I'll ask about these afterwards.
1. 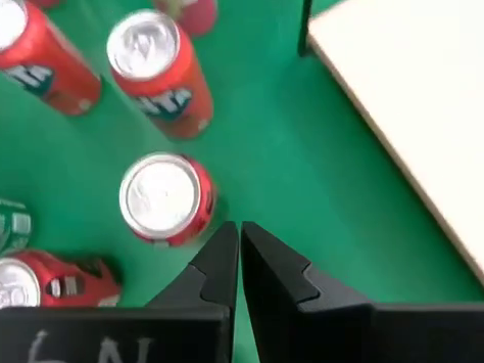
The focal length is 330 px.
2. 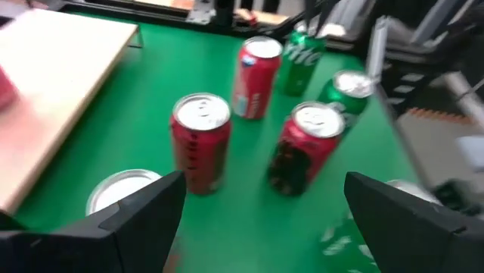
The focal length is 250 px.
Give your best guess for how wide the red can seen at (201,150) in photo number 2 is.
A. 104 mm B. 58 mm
B.
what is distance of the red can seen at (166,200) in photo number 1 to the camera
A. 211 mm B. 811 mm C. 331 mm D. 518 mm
A.
